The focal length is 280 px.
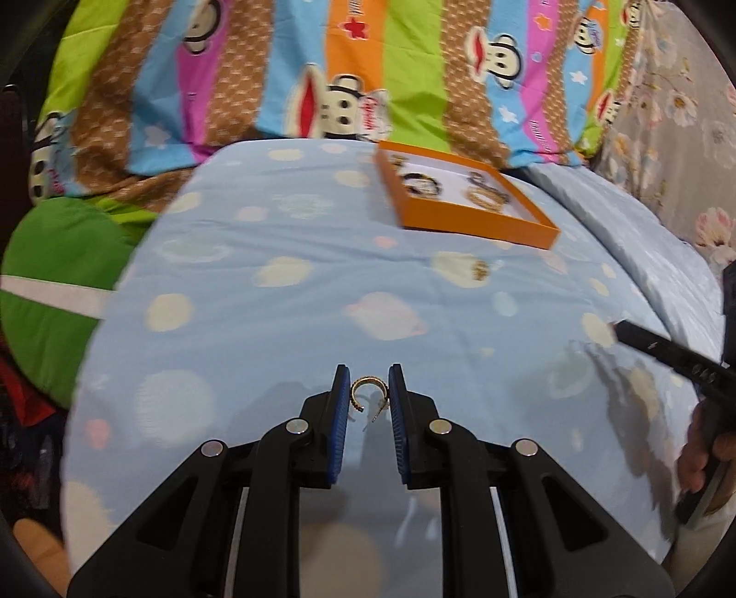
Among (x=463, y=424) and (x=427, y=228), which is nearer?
(x=463, y=424)

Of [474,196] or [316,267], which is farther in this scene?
[474,196]

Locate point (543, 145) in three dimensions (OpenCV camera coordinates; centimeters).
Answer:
(48.1, -42.3, 58.4)

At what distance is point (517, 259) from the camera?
0.875 feet

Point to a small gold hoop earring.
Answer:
(364, 391)

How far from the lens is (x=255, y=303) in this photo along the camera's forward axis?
17.3 centimetres

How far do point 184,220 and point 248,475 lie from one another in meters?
0.244

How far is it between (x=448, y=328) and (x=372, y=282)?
2.48 inches

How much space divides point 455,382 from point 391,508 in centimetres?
8.3

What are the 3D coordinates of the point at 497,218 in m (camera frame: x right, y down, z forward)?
(0.134, -0.083, 0.263)

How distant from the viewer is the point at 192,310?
0.158 meters

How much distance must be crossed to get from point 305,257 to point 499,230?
0.204m

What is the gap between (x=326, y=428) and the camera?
0.257ft

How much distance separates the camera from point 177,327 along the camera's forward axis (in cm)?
14.7

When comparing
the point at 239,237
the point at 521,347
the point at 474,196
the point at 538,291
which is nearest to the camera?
the point at 521,347

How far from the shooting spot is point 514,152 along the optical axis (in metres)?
0.525

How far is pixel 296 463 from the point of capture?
0.212ft

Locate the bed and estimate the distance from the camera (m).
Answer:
[275,349], 0.154 m

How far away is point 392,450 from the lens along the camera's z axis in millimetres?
127
